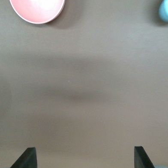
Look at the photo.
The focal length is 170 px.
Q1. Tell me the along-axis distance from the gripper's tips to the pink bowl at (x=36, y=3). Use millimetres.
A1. ~292 millimeters

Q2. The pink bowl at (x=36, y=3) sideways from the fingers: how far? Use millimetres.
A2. left: 142 millimeters

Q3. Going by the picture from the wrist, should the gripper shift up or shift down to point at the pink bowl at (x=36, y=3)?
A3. up

